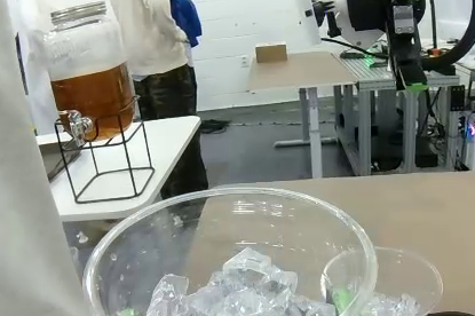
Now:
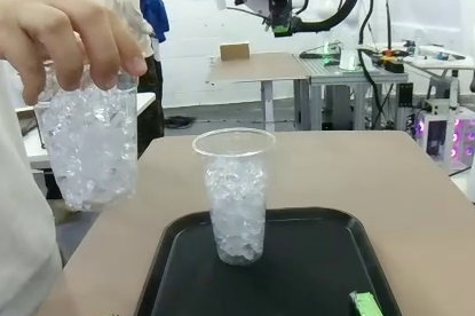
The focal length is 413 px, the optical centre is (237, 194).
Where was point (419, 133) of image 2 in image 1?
[470, 137]
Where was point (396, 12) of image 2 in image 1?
[443, 9]
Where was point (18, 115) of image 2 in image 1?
[43, 151]
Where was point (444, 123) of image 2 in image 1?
out of view
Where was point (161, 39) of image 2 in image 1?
[194, 44]
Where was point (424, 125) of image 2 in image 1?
out of view
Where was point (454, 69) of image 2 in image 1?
out of view
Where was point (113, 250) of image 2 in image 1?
out of view
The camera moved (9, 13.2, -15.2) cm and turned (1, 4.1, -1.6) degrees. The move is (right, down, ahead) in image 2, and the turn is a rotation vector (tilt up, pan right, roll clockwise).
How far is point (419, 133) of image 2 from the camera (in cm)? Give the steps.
In image 1: (470, 137)
Lens distortion: too large to triangulate
Estimated depth ~ 263.3 cm
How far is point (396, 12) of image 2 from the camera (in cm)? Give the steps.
In image 1: (443, 9)
Lens distortion: too large to triangulate
Estimated depth ~ 248.9 cm
